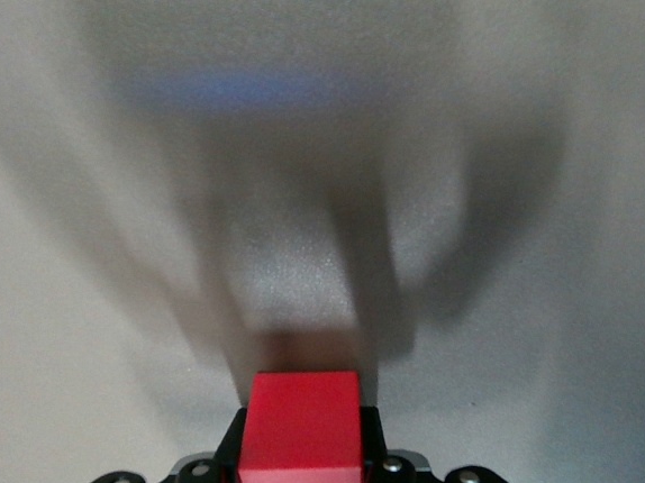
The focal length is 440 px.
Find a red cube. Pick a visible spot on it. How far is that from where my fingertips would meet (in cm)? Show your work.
Where the fingertips would meet: at (307, 429), depth ≈ 16.4 cm
Red cube: at (300, 461), depth ≈ 12.4 cm
Ahead = object depth - fingertip depth = 12.4 - 16.4 = -4.0 cm
Right of the fingertips ≈ 0.1 cm
Down from the fingertips ≈ -0.6 cm
Total distance = √(ahead² + right² + down²) = √((-4.0)² + 0.1² + (-0.6)²) = 4.0 cm
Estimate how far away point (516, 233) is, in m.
0.12
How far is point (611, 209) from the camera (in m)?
0.12
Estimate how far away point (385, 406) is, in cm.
16.4
